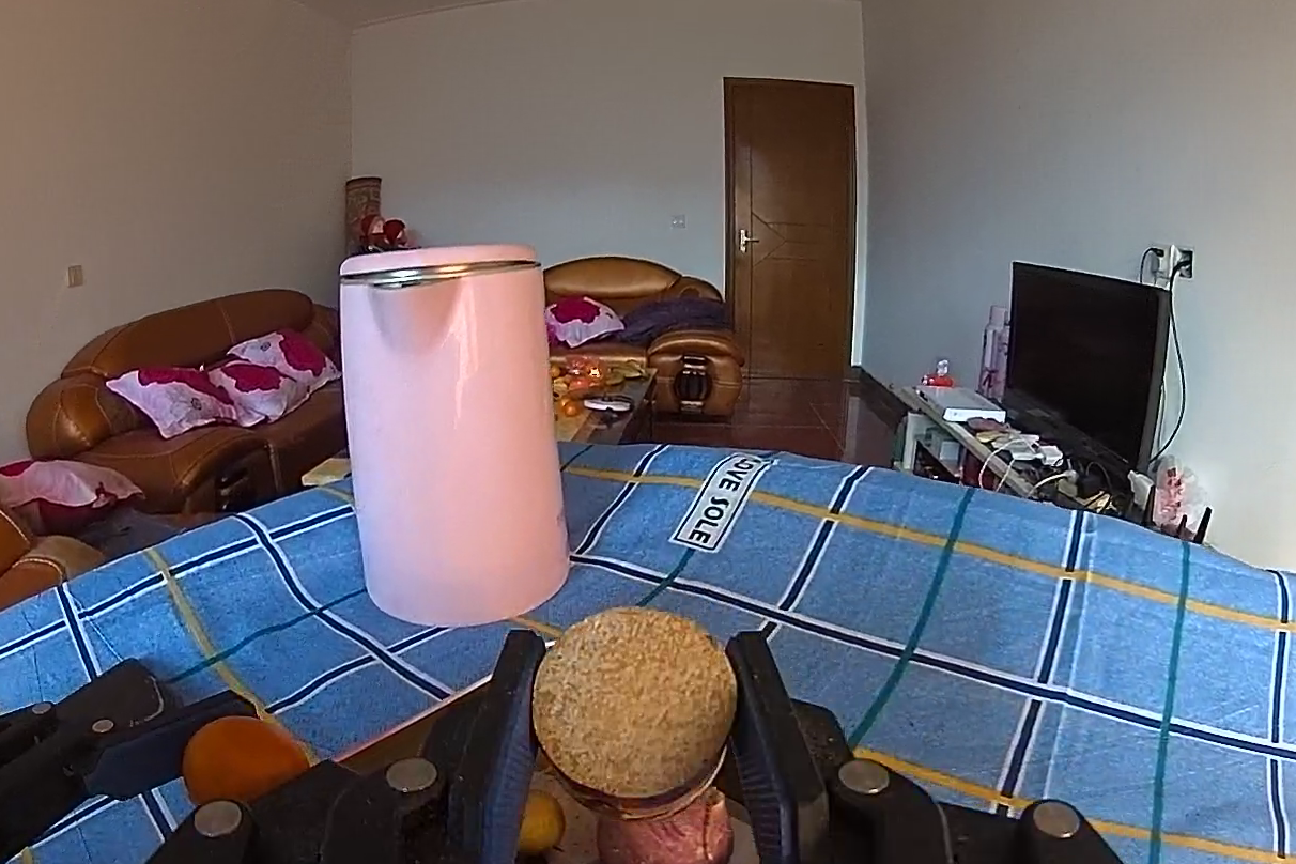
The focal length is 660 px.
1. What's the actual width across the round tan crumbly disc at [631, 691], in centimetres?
I'd estimate 3.3 cm.
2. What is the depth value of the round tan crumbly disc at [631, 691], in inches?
4.0 in or so.
